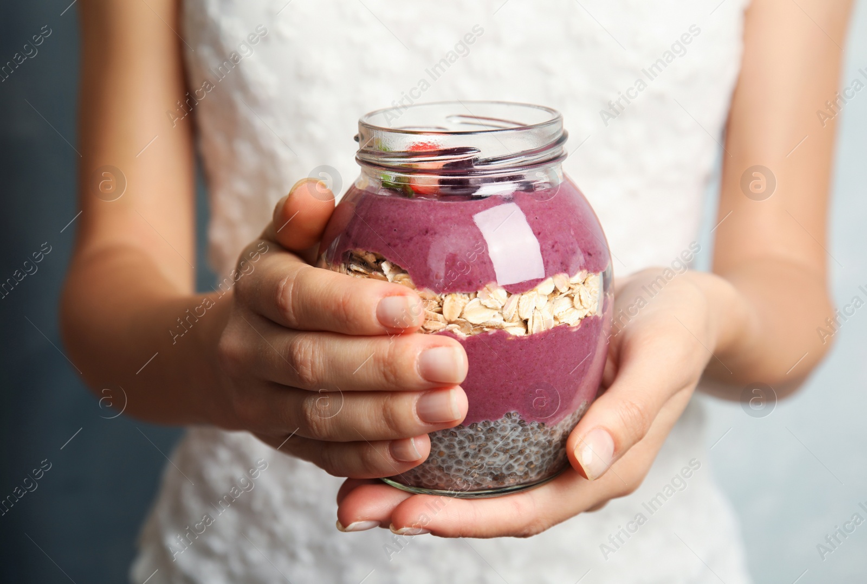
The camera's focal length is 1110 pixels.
Does point 400,246 fall at a range of less than 600 mm from the camera?
Yes
In this picture, how far from the camera is the glass jar at 486,278? Tell me briefly.
The distance between the lens and the glass jar at 486,278 is 330 mm.
From where this photo was taken, how far away is point 392,40? Tell me briefly.
The camera is separated from point 392,40 by 482 mm.
Find the depth of point 512,27. Tell me briefly.
Point 512,27 has a depth from the camera of 479 mm.
